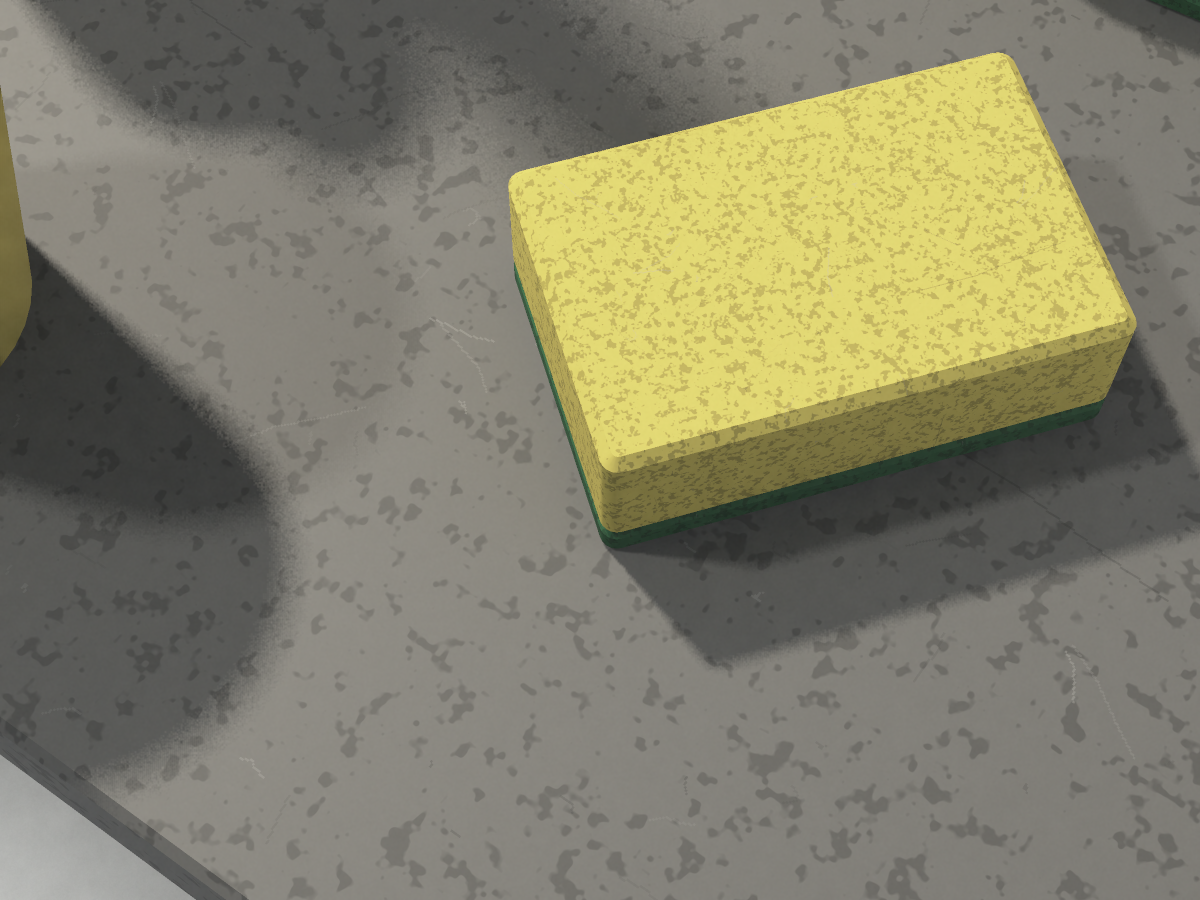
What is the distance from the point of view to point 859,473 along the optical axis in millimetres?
397

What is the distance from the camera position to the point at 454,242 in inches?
16.74

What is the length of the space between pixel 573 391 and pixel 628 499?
2.1 cm

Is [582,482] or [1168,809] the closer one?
[1168,809]

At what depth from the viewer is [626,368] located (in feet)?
1.227

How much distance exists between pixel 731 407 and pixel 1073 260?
0.067 metres

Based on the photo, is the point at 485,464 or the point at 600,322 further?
the point at 485,464

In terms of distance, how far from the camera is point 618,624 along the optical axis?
389mm

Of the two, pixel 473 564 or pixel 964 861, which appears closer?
pixel 964 861

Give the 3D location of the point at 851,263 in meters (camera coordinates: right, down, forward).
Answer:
(0.044, -0.033, 0.383)

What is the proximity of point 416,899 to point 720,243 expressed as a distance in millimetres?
124

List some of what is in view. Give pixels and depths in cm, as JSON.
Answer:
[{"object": "sponge", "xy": [814, 297], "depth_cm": 38.0}]

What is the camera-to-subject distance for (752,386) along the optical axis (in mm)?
372

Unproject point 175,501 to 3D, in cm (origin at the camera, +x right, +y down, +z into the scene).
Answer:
(-7.7, 0.9, 40.0)

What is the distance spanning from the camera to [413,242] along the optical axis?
0.425m

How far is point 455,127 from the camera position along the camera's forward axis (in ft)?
1.435

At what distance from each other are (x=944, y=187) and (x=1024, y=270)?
2.1cm

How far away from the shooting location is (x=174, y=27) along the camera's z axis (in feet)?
1.472
